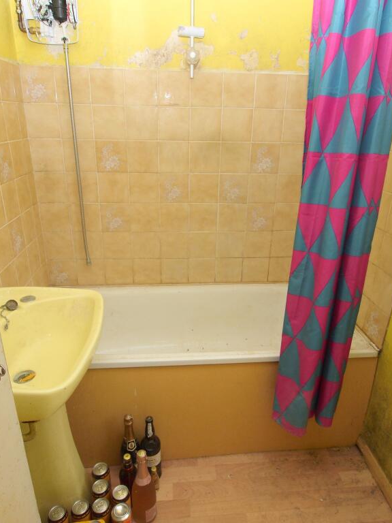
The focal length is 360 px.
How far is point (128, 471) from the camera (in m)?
1.36
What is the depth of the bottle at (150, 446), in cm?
146.8
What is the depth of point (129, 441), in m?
1.43
